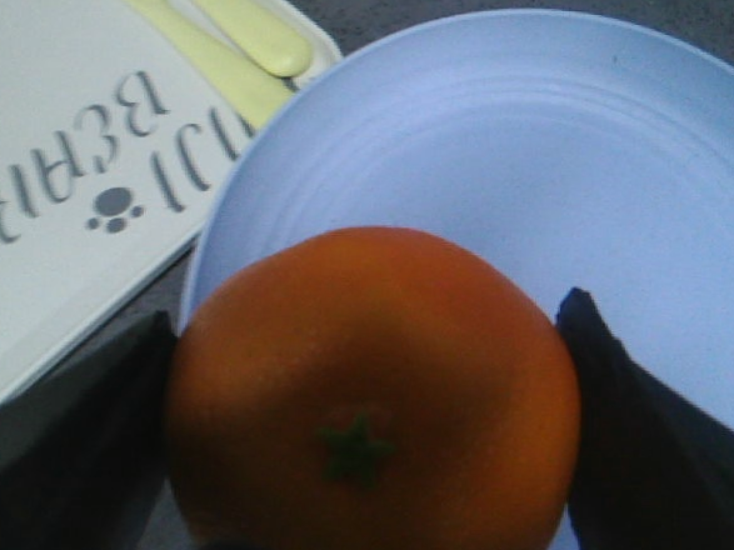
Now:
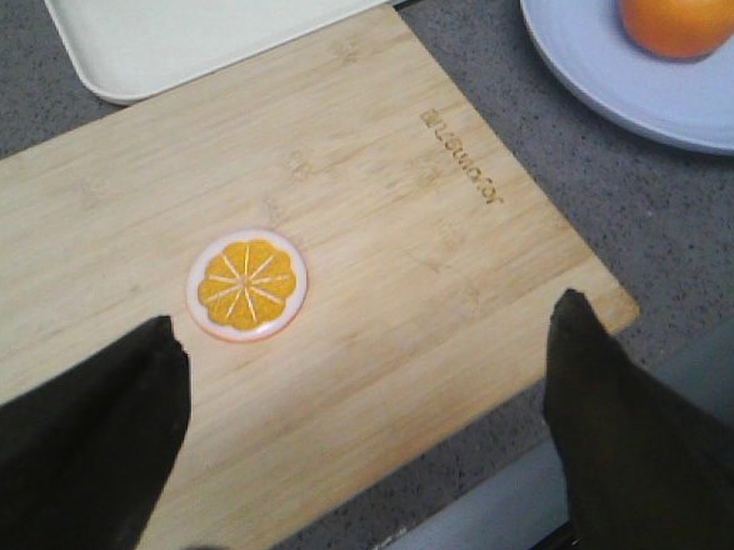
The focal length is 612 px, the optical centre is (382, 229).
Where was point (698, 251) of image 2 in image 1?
out of view
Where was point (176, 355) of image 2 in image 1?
on the gripper
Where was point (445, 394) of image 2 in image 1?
out of view
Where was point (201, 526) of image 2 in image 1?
out of view
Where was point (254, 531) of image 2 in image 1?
out of view
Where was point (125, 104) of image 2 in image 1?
out of view
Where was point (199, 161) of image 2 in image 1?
out of view
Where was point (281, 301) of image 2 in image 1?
out of view
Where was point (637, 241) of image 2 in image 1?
out of view
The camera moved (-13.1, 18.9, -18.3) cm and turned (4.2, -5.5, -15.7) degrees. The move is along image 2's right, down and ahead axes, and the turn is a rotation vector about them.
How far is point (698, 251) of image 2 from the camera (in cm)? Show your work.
Match in image 1: out of view, so can't triangulate
Estimated depth ≈ 32.0 cm
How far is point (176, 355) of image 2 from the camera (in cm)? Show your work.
Match in image 1: it moves with the camera, so can't triangulate
Estimated depth ≈ 10.4 cm
